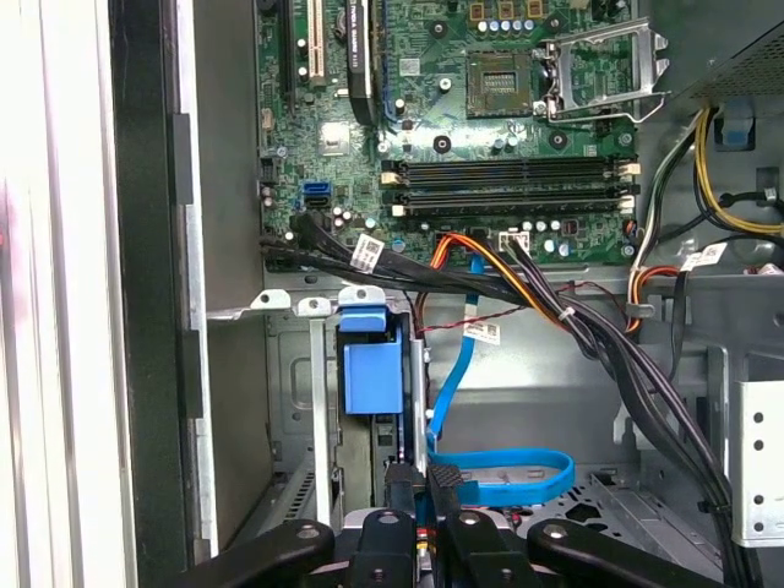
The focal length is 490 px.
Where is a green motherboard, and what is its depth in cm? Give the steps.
Location: (458, 80)
Endpoints: (259, 131), (633, 131)
Span in the image = 633 - 259 = 374 px
Real span ≈ 24.6 cm
Distance = focal length × real span / span in the image = 490 × 24.6 / 374 = 32.2 cm
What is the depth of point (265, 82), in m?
0.320
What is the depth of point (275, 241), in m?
0.288
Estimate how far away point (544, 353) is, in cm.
33.9
